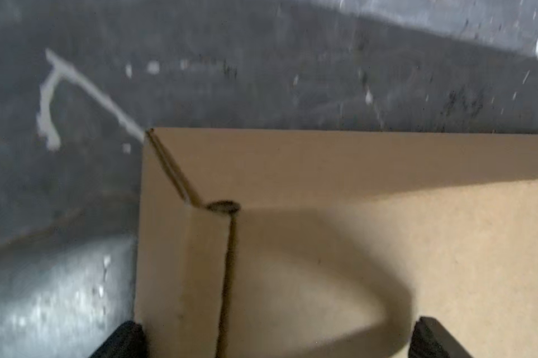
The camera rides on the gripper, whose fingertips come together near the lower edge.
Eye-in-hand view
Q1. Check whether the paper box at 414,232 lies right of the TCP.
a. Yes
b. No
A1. a

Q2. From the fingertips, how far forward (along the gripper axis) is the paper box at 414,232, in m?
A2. 0.012 m.

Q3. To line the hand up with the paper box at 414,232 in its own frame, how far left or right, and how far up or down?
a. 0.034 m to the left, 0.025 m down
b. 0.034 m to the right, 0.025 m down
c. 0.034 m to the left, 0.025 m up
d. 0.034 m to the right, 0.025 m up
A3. d

